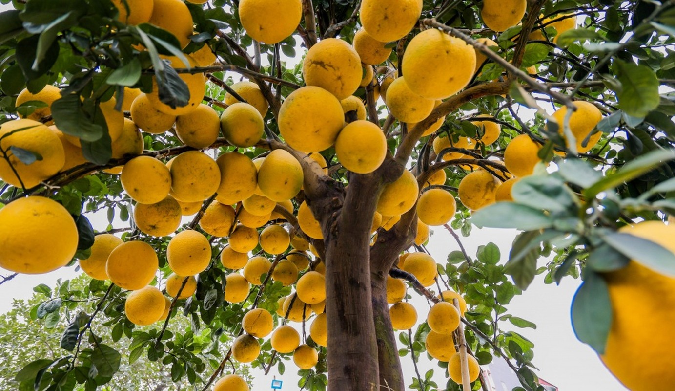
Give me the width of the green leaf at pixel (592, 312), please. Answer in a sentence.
The width of the green leaf at pixel (592, 312) is 1.4 in.

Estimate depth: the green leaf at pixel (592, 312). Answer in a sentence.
From where the picture was taken, the green leaf at pixel (592, 312) is about 19.1 in away.

